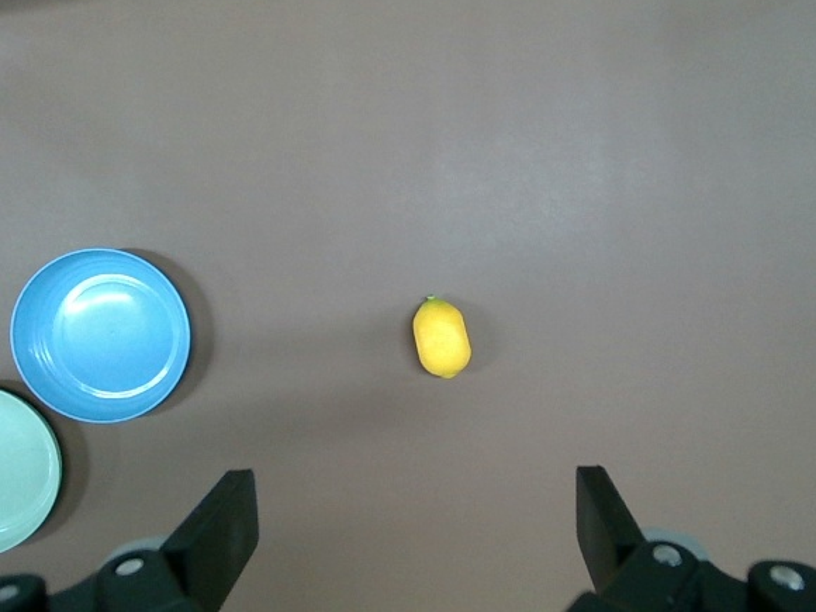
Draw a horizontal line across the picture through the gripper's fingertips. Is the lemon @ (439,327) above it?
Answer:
yes
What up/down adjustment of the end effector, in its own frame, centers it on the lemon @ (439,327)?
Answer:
down by 0.042 m
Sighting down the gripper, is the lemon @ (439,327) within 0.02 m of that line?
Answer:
no
